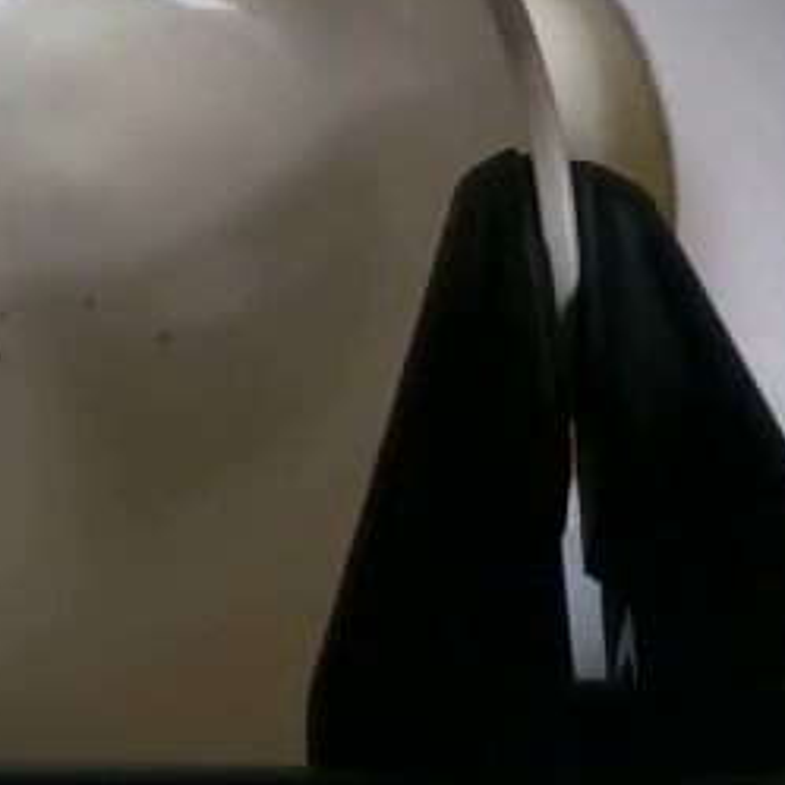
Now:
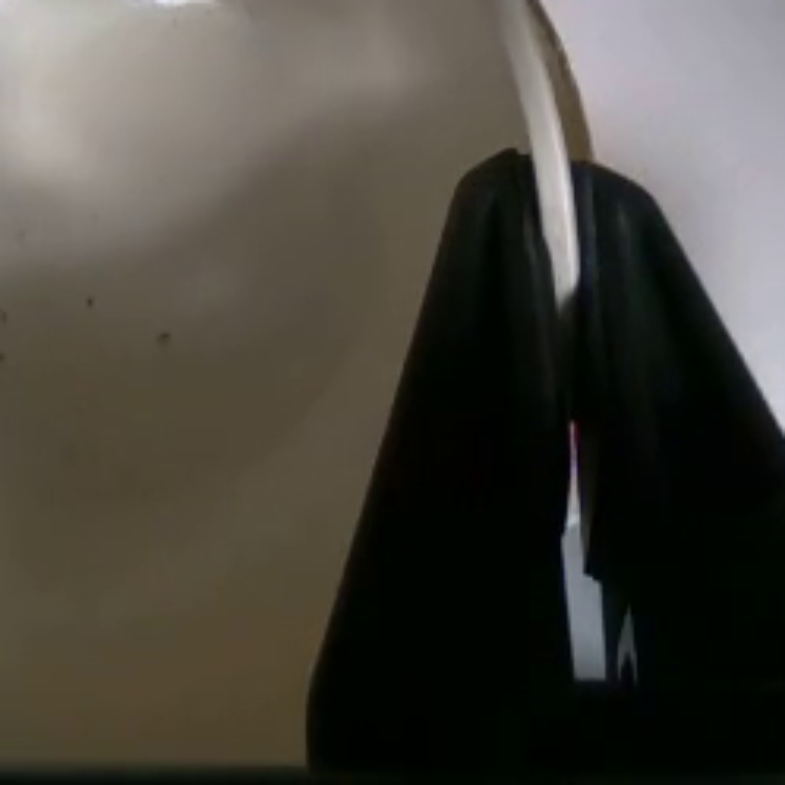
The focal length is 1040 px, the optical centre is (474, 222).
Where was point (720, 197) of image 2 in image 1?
[777, 196]
